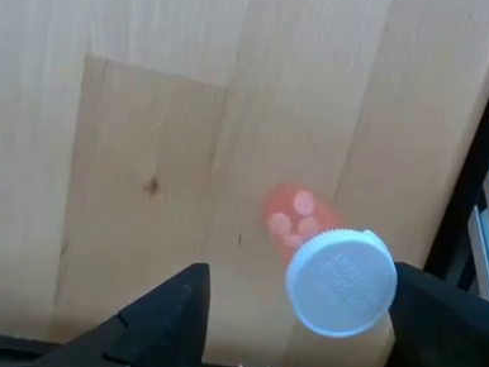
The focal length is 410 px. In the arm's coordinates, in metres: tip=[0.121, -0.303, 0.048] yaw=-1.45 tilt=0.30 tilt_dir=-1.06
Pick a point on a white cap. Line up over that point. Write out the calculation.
White cap: pixel (340, 281)
Going straight down, the gripper lands at: (293, 283)
Error right in the image ≈ 0.004 m
Error up in the image ≈ 0.009 m
Image right, in the arm's axes = (cos(yaw), sin(yaw)) = (cos(-1.45), sin(-1.45)) = (0.121, -0.993)
Image up, in the arm's axes = (-sin(yaw), cos(yaw)) = (0.993, 0.121)
Move = error right × image right + error up × image up = 0.004 × (0.121, -0.993) + 0.009 × (0.993, 0.121) = (0.009, -0.003) m
Target = tip + move = (0.121, -0.303) + (0.009, -0.003) = (0.130, -0.306) m
Distance to move = √(0.009² + (-0.003)²) = 0.009 m
Already lined up (within 0.02 m)? 0.009 < 0.02, so yes
